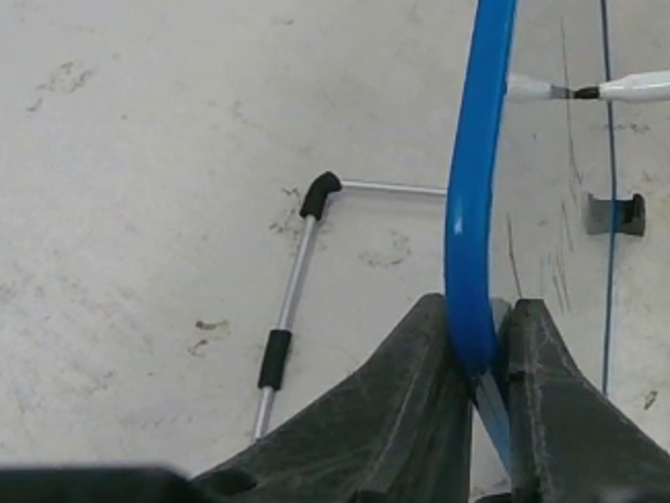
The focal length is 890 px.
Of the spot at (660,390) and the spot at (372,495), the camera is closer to the spot at (372,495).
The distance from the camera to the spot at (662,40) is 509 mm.
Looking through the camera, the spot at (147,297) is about 434 mm away.
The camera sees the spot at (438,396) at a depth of 104 mm.
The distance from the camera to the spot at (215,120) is 478 mm.
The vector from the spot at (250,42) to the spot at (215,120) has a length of 54 mm.
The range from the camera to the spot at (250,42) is 501 mm.
